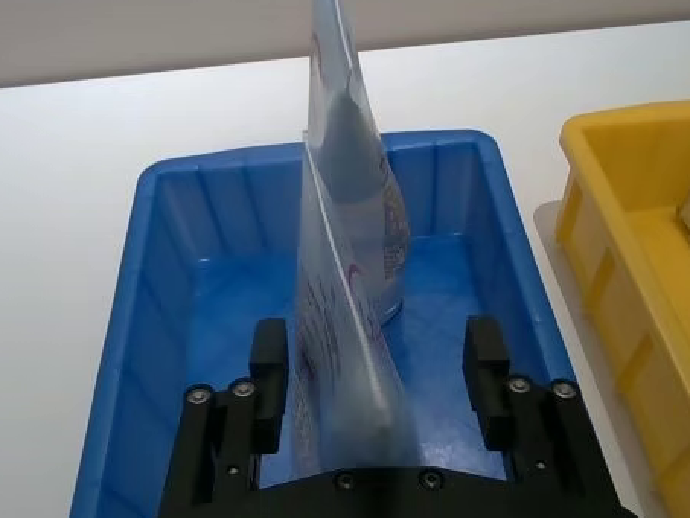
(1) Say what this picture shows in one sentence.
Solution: The picture shows a black gripper reaching toward clear, printed plastic packaging in a blue bin, with a yellow bin alongside.
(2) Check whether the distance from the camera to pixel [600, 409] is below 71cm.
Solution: yes
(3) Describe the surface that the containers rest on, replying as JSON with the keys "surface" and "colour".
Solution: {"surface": "flat tabletop", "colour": "white"}
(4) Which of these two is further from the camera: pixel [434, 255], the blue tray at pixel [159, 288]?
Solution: pixel [434, 255]
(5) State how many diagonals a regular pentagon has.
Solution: Five diagonals
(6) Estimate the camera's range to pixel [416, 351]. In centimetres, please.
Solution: 32.1cm
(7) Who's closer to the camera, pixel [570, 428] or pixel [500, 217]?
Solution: pixel [570, 428]
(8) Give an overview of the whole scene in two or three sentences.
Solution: A black two-fingered gripper is positioned over a blue plastic bin holding what look like translucent plastic packages with printed markings, standing upright. Part of a yellow bin is visible to the right. Both bins are on a white surface with a plain, pale wall behind.
